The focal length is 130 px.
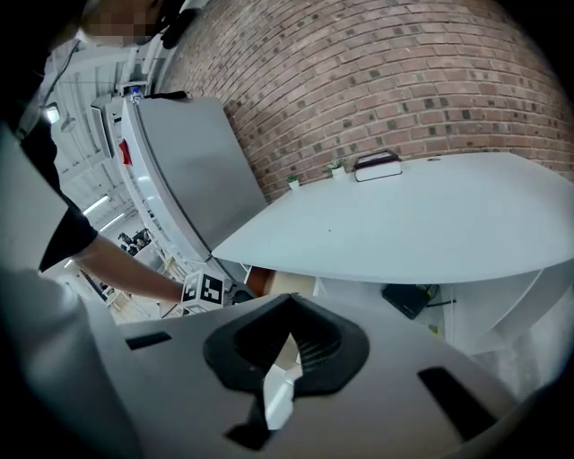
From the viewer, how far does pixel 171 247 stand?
79.7 cm

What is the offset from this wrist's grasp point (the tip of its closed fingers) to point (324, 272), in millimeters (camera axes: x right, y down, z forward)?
(53, 7, 74)

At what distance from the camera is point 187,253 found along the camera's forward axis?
2.062 feet

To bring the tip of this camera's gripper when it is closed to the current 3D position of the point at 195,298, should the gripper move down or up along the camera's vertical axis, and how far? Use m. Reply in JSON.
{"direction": "down", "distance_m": 0.072}

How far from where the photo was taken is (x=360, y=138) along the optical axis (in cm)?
50.7

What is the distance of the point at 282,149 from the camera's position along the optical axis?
709 mm

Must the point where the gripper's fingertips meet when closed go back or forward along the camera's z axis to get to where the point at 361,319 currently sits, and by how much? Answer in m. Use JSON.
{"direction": "back", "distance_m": 0.042}

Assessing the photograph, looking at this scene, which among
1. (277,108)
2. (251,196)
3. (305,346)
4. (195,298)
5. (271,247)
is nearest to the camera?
(305,346)

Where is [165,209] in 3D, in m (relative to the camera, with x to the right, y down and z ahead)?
(-0.502, -0.081, 0.429)

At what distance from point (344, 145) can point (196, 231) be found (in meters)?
0.779

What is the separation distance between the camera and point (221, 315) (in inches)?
2.69

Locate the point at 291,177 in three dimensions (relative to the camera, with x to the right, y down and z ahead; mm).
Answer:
(7, -294, 746)

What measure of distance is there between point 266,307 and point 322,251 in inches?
6.00

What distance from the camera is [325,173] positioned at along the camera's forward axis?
2.243ft

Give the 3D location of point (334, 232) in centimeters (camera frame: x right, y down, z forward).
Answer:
(8.2, 0.6, 25.0)

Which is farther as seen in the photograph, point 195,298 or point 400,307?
point 400,307

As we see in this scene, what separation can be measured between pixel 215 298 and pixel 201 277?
0.051m

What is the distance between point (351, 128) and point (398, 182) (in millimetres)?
373

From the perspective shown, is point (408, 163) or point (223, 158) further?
point (223, 158)

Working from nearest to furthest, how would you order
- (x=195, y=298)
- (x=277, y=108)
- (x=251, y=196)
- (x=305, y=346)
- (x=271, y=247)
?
1. (x=305, y=346)
2. (x=195, y=298)
3. (x=271, y=247)
4. (x=277, y=108)
5. (x=251, y=196)

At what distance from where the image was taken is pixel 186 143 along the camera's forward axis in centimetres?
47.8

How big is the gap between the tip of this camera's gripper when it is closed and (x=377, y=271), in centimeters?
11.7

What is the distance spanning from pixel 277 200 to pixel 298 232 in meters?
0.431

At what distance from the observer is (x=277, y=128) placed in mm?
645

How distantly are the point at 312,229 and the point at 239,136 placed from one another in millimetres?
863

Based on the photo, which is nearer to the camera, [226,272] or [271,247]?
[271,247]

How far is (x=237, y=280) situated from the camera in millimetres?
655
